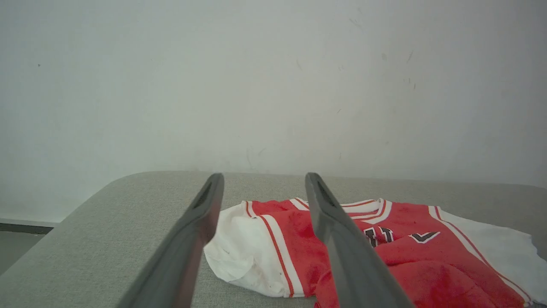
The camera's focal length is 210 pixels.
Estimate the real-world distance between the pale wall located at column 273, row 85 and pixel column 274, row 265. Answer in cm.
40.7 cm

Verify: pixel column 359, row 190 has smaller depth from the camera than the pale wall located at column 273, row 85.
Yes

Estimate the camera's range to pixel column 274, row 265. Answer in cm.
22.4 cm

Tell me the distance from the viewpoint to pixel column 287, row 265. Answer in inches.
8.8 in

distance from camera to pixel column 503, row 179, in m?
0.637 m

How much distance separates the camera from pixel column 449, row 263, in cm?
19.7 cm

